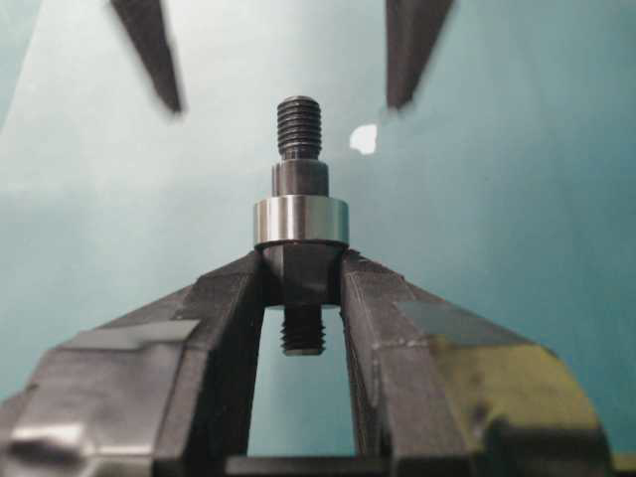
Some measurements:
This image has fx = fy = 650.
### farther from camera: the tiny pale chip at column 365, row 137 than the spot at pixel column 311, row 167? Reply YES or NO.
YES

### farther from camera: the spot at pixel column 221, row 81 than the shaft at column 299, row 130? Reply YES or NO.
YES

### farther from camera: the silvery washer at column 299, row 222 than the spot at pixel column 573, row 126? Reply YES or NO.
NO

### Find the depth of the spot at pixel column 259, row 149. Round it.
approx. 28 cm

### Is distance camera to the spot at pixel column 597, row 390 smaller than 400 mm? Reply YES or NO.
YES

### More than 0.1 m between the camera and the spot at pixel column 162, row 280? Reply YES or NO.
YES

